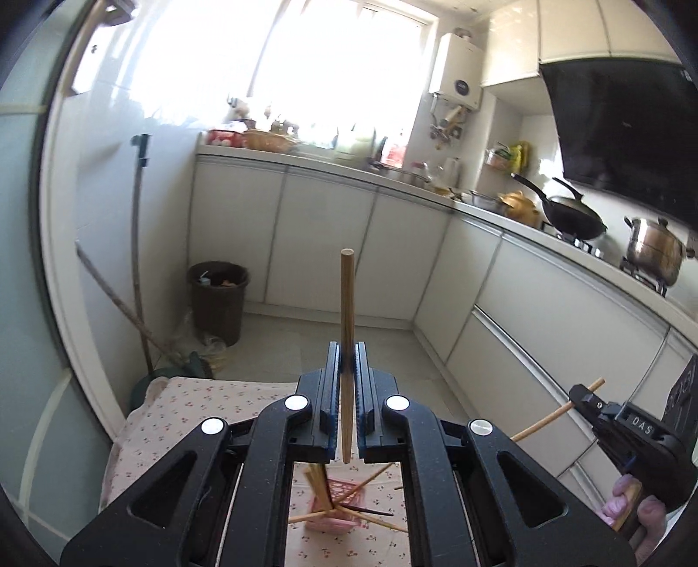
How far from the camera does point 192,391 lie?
0.50 m

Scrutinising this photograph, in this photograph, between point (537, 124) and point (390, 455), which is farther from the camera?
point (537, 124)

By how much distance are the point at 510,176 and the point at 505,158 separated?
156 millimetres

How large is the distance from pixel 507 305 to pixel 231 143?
1294 millimetres

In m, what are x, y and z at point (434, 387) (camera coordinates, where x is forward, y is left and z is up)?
(1.113, -0.389, -0.464)

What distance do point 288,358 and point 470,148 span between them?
1.65 meters

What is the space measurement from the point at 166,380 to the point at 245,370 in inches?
15.58

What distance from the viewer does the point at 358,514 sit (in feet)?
0.88

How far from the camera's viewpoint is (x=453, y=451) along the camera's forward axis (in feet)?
0.20

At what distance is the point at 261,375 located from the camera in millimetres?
949

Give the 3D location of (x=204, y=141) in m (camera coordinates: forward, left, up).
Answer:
(0.899, 0.607, 0.607)

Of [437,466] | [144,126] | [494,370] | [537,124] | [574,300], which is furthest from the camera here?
[537,124]

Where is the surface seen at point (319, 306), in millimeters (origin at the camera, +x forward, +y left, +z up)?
(1327, 142, -108)

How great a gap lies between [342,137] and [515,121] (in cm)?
116.9

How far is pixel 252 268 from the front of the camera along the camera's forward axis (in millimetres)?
1165

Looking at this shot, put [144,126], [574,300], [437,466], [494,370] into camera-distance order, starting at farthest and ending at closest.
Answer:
[494,370] → [574,300] → [144,126] → [437,466]

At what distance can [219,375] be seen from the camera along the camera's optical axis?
2.873ft

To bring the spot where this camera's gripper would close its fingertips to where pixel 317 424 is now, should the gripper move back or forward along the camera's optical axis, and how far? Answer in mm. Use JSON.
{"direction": "back", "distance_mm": 59}

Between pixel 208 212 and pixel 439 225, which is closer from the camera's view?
pixel 208 212

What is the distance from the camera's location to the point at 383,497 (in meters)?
0.38

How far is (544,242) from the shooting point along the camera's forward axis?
2.232ft

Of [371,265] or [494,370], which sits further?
[371,265]

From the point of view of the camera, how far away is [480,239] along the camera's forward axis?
102.1cm

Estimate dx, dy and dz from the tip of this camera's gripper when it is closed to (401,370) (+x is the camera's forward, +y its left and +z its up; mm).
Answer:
(1060, -246, -360)

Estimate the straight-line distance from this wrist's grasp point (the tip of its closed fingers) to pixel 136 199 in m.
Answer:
0.57

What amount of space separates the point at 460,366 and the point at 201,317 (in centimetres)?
107.4

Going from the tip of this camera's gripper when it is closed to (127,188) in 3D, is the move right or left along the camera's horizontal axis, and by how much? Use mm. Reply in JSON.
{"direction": "left", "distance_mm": 555}
